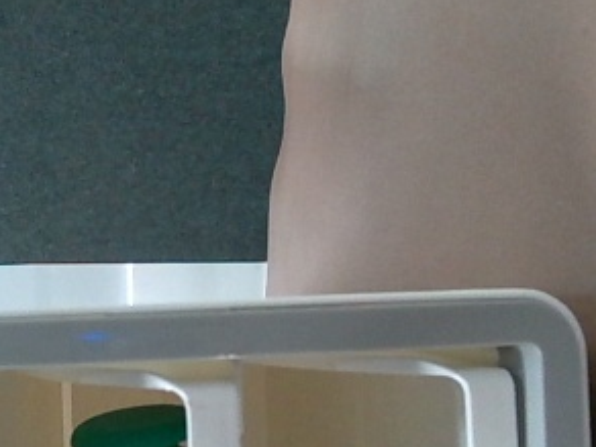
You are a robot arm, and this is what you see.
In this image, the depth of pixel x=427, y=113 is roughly thirty-one centimetres.
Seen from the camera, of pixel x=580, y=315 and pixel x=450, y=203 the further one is pixel x=450, y=203.
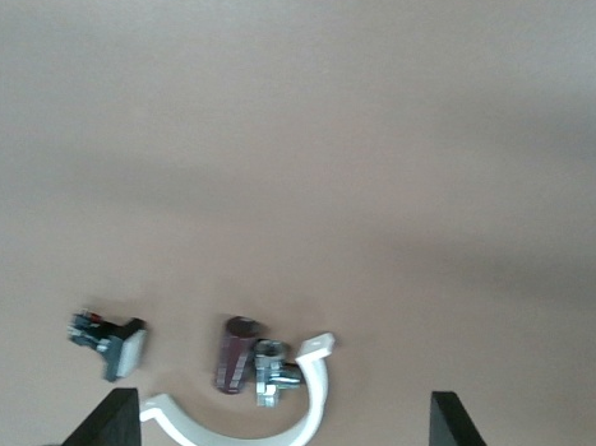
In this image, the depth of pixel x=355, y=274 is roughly thirty-nine centimetres.
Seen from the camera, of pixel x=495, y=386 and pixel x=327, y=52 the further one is pixel x=495, y=386.
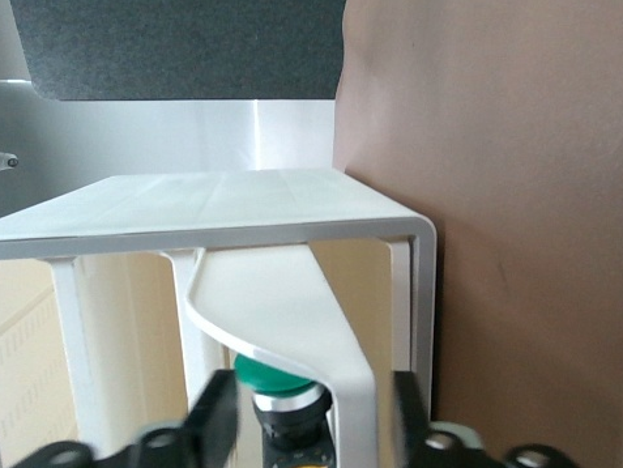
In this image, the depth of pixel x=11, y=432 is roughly thirty-five centimetres.
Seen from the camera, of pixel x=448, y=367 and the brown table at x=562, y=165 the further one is pixel x=448, y=367.
